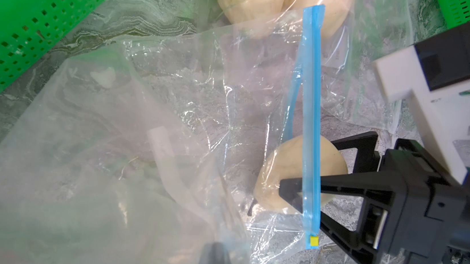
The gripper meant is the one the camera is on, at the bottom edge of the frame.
Compute the up-down displacement of the bag located at 180,108 from the gripper's pointing axis in the gripper's frame. I need it in inches. -> 1.1 inches up in the tool frame.
What direction, left or right, puts the gripper in line with the bag located at 180,108? -> Going by the photo, left.
Distance the end effector must still advance to draw even with the bag located at 180,108? I need it in inches. -> Something like 5.3 inches.
